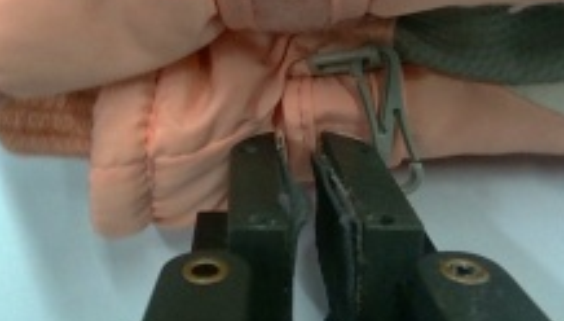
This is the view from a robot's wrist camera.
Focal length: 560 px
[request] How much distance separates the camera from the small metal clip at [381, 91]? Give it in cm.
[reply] About 10.8 centimetres from the camera.
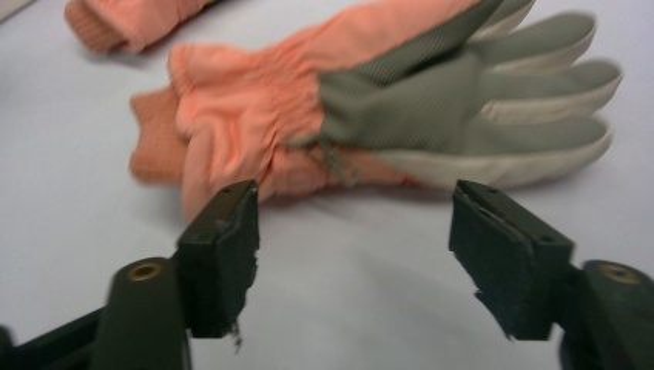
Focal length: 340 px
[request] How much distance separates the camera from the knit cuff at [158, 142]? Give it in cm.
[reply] About 14.2 centimetres from the camera.
